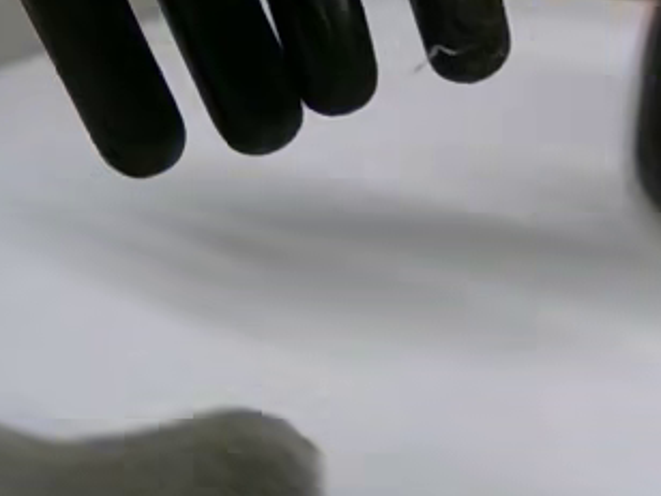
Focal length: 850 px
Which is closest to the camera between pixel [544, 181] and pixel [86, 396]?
Pixel [86, 396]
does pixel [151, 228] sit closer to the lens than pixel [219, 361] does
No
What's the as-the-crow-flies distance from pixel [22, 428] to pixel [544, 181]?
Roughly 27.4 cm
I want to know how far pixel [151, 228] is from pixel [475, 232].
Roughly 16.1 cm
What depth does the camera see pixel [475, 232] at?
Roughly 39.4 cm
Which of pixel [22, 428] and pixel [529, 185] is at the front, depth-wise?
Pixel [22, 428]
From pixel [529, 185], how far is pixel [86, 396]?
Roughly 24.0 cm
